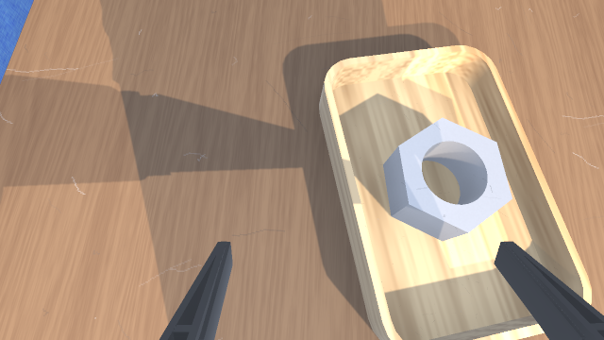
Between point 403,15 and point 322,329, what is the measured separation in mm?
154

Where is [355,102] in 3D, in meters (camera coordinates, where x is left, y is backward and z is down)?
(-0.024, -0.159, -0.030)

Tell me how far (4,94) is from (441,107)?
192mm

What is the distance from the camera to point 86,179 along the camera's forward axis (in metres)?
0.141

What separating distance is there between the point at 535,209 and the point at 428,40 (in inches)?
3.70

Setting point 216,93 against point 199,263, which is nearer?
point 199,263

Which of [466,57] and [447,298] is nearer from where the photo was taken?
[447,298]

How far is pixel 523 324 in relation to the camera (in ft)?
0.397

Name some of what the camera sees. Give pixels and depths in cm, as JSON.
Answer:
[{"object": "nut", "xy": [464, 164], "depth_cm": 14.1}, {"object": "tray", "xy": [408, 256], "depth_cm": 13.7}]

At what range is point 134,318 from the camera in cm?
12.6

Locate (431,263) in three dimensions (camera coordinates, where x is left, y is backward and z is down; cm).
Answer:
(-5.0, -13.7, 3.6)

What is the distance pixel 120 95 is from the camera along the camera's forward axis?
0.155m

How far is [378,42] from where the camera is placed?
17.5 cm

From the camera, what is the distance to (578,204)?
6.03 inches

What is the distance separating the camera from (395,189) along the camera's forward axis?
0.135 m

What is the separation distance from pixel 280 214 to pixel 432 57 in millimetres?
95

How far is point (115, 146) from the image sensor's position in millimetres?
147

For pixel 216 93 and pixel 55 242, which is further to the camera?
pixel 216 93
